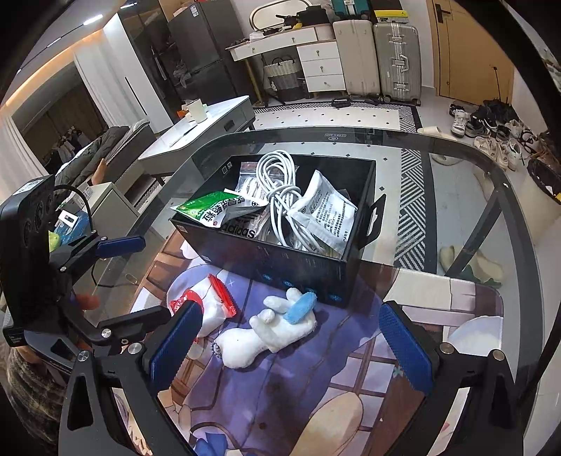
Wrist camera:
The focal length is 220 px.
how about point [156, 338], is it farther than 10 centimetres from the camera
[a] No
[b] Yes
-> a
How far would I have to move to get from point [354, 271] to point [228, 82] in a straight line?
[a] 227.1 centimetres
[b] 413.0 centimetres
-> a
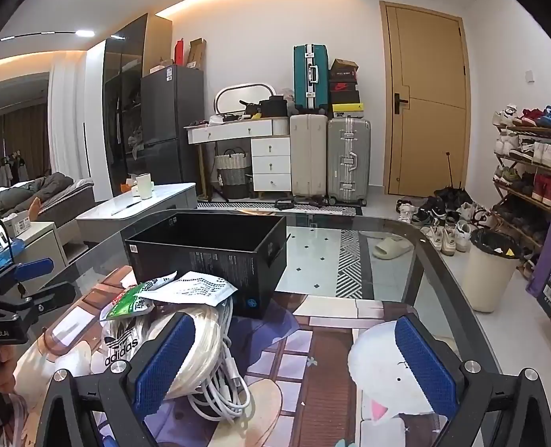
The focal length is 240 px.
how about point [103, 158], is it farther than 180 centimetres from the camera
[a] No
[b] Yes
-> b
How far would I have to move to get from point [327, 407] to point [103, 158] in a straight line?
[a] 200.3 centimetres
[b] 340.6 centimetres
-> b
